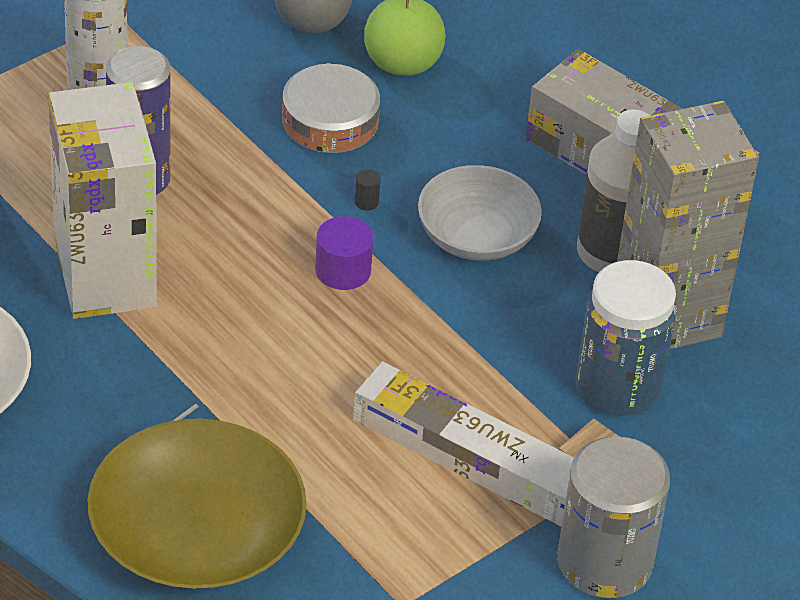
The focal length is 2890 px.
For this image, determine the depth of the jar at pixel <626, 338>. Give it in m. Round it. Answer: 2.3 m
For this image, determine the depth of the bowl at pixel <479, 212>. Give it in m. Round it. Answer: 2.5 m
For this image, determine the depth of the box at pixel <465, 440>. Give it in m. Round it. Answer: 2.3 m
For this image, determine the depth of point <660, 230>. Give it in m. Round it. Answer: 2.3 m
